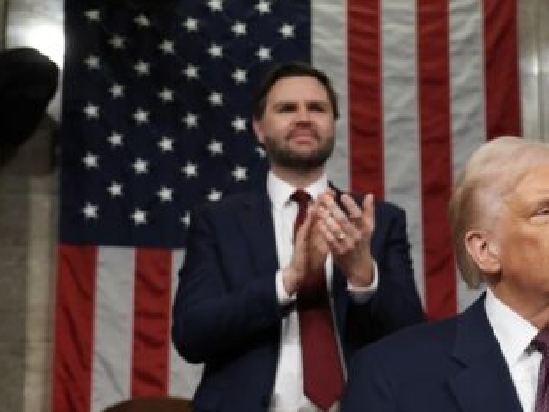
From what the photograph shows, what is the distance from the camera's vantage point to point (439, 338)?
9.88ft

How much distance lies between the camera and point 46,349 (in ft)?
26.0

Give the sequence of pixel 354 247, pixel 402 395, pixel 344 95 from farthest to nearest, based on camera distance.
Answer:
pixel 344 95 → pixel 354 247 → pixel 402 395

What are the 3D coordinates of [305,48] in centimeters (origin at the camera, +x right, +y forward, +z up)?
(15, 824, 78)

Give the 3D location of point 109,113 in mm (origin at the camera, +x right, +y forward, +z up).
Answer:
(-784, 8092, 443)

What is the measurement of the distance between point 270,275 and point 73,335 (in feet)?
11.5

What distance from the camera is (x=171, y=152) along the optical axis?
805 centimetres

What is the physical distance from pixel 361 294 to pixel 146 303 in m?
3.61

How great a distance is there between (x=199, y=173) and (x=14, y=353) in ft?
3.90

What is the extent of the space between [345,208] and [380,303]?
327 mm

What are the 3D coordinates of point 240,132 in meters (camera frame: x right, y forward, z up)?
(-0.17, 8.12, 0.35)

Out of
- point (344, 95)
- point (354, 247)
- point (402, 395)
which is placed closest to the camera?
point (402, 395)

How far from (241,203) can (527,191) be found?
178 cm

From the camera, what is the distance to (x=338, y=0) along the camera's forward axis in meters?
8.33

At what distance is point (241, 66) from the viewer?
26.9ft

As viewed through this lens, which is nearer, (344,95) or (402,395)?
(402,395)

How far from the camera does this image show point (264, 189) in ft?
16.2

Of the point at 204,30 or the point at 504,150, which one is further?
the point at 204,30

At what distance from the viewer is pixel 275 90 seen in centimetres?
481

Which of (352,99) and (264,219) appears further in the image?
(352,99)

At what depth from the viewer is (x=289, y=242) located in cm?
474

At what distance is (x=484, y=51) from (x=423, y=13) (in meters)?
0.37

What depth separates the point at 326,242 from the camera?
13.8 ft
